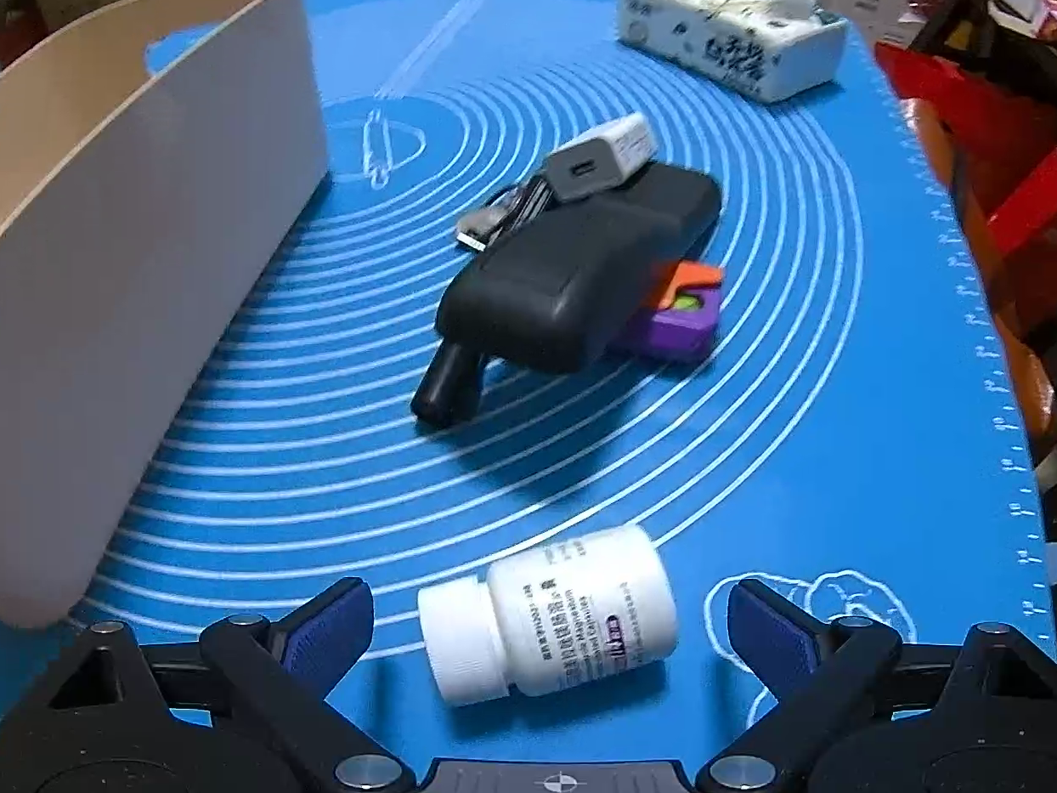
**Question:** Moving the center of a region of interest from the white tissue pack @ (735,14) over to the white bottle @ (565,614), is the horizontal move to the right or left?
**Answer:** left

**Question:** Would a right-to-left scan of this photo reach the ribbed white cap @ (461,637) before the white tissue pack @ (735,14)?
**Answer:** no

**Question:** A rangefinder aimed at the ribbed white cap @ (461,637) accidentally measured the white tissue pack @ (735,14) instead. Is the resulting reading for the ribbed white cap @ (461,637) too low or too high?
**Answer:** too high

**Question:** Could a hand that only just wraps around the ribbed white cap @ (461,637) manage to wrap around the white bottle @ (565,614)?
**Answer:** no

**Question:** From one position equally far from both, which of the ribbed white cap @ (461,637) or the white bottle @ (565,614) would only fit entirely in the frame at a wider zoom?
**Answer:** the white bottle

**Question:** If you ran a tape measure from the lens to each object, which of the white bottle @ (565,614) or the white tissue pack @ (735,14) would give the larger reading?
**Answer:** the white tissue pack

